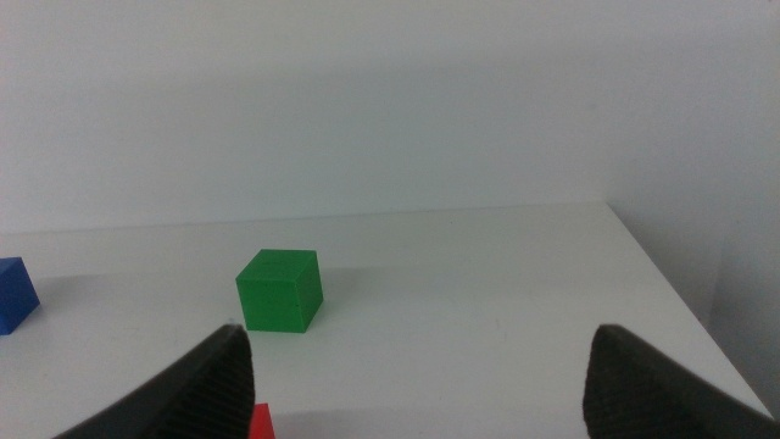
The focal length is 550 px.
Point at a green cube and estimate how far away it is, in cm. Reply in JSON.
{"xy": [280, 290], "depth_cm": 44.4}
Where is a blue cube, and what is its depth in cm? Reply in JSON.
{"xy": [12, 294], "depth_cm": 49.3}
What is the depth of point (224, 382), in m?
0.100
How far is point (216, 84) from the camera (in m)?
0.596
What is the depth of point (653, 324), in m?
0.435
